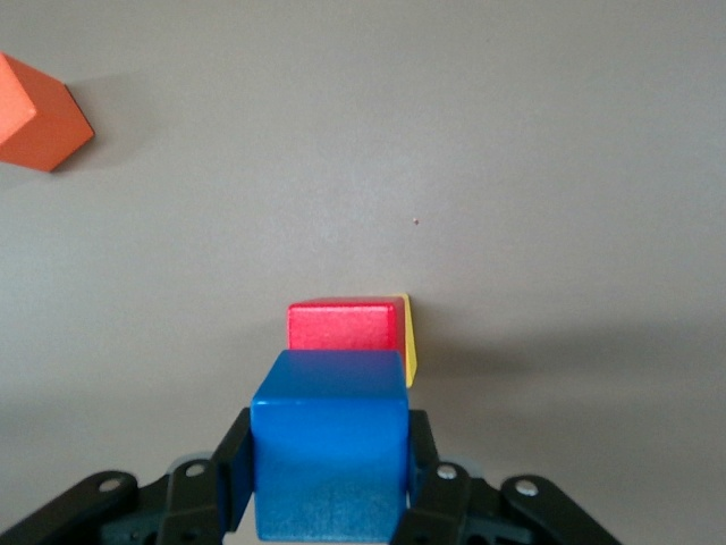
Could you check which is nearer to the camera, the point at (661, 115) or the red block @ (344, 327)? the red block @ (344, 327)
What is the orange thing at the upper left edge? A toy block
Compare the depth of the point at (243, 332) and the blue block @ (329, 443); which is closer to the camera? the blue block @ (329, 443)
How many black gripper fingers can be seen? There are two black gripper fingers in view.
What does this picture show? A black gripper is around a blue block on a plain grey surface, with a red block and a bit of yellow just beyond it and an orange block off to the upper left.
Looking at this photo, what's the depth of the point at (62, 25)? 0.324 m
